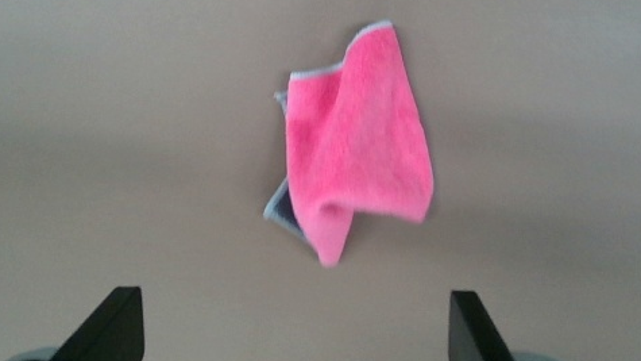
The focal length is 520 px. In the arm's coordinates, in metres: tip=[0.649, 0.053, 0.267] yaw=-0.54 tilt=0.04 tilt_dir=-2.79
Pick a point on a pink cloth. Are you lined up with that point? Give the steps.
Pink cloth: pixel (356, 149)
Where the gripper would land: (326, 148)
Offset right in the image ≈ 0.022 m
Offset up in the image ≈ -0.001 m
Image right, in the arm's axes = (cos(yaw), sin(yaw)) = (cos(-0.54), sin(-0.54)) = (0.858, -0.514)
Image up, in the arm's axes = (-sin(yaw), cos(yaw)) = (0.514, 0.858)
Move = offset right × image right + offset up × image up = 0.022 × (0.858, -0.514) + (-0.001) × (0.514, 0.858) = (0.018, -0.012) m
Goal = tip + move = (0.649, 0.053) + (0.018, -0.012) = (0.667, 0.041) m
Distance to move = √(0.018² + (-0.012)²) = 0.022 m
Lined up (within 0.02 m)? 0.022 ≥ 0.02, so no
